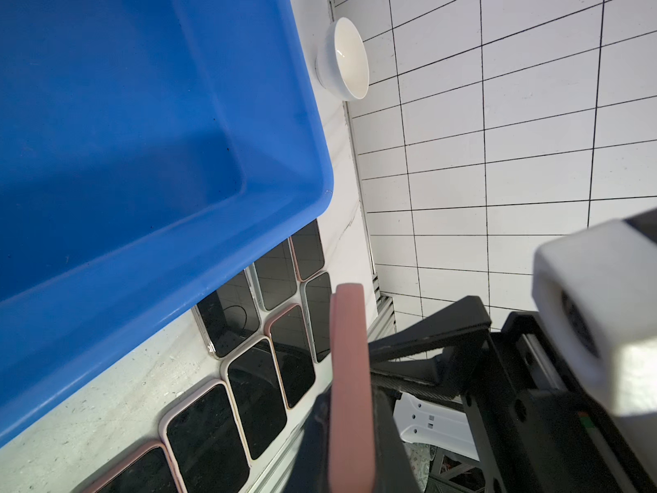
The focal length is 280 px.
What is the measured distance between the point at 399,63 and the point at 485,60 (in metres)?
0.162

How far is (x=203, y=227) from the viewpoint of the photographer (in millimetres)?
292

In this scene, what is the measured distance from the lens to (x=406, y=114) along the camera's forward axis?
0.583 m

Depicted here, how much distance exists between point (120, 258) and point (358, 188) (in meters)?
0.525

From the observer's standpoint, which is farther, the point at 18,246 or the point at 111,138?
the point at 111,138

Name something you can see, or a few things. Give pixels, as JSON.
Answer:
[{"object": "phone", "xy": [346, 350]}]

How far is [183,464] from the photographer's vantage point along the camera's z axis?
317mm

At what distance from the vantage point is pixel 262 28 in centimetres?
27.1

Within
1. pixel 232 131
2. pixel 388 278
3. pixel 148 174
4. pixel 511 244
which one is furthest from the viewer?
pixel 388 278

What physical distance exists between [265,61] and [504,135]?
44.8 cm

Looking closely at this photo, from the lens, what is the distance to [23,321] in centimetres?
20.0

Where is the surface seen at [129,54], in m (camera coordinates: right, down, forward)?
(-0.187, -0.170, 0.271)

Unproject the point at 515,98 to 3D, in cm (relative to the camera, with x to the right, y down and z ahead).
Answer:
(33.3, -24.6, 47.3)

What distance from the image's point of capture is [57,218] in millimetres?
235

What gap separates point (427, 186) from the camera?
0.608 m

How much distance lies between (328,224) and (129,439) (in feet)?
1.314

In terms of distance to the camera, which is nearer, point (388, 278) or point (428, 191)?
point (428, 191)

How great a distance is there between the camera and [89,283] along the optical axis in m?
0.233
